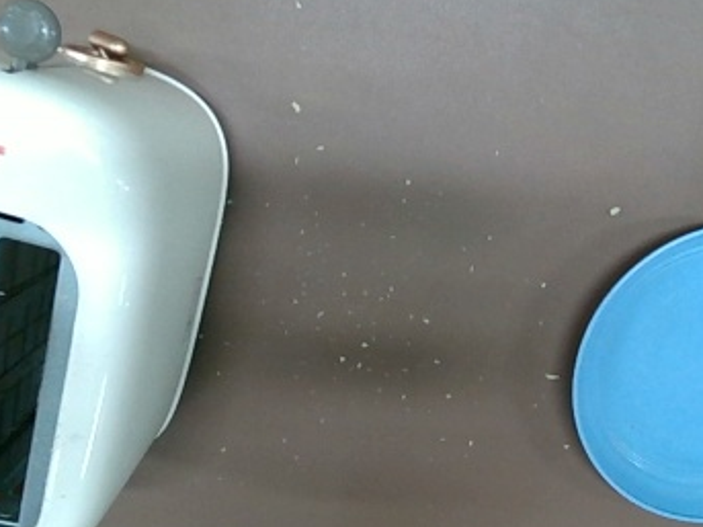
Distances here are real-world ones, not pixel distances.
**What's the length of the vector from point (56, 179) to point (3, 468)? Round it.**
6 inches

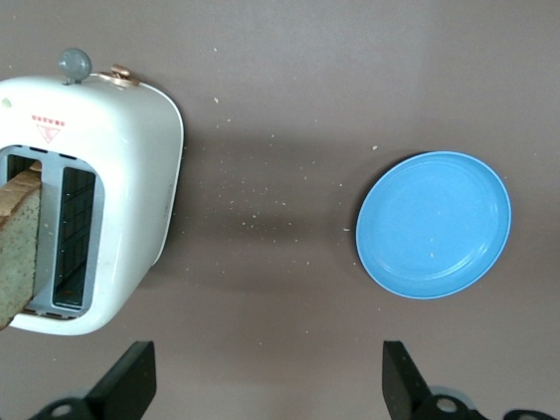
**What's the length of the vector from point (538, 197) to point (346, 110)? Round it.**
11 inches

